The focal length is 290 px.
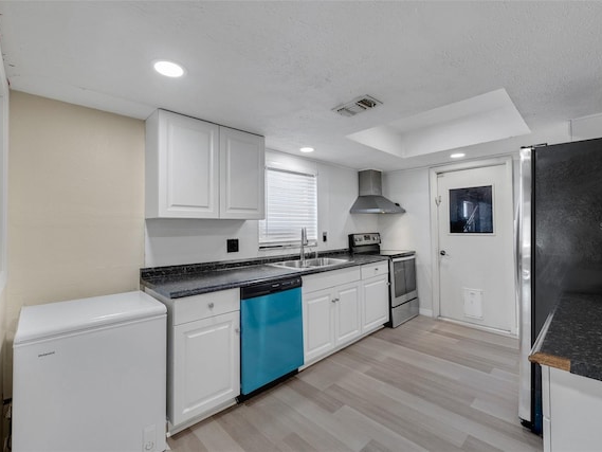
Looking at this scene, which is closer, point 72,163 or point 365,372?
point 72,163

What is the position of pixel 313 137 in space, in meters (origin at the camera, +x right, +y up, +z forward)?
(0.12, 0.84, 2.72)

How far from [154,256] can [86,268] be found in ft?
1.47

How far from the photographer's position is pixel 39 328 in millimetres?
1378

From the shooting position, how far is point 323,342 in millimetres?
2737

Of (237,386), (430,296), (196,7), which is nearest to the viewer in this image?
(196,7)

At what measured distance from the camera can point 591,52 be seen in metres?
1.45

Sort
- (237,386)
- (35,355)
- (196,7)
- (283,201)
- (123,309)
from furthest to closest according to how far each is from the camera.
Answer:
(283,201), (237,386), (123,309), (35,355), (196,7)

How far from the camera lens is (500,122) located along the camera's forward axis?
2.77m

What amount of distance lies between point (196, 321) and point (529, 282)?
2.06 metres

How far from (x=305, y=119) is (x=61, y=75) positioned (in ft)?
5.02

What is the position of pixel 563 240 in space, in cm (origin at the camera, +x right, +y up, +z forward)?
(147, -8, 162)

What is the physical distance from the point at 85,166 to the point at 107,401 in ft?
4.94

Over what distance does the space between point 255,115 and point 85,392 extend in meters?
1.98

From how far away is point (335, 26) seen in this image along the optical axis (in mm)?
1246

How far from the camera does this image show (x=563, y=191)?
1.63 metres

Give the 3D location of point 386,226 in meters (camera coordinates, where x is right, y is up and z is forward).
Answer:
(1.35, 0.00, 4.55)

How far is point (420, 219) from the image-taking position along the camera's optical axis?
4.14 meters

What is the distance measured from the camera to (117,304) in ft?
5.82

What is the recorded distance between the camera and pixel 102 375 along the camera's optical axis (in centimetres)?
150

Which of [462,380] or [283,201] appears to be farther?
[283,201]

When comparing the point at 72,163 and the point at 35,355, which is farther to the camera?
the point at 72,163

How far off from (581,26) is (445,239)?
2997 mm
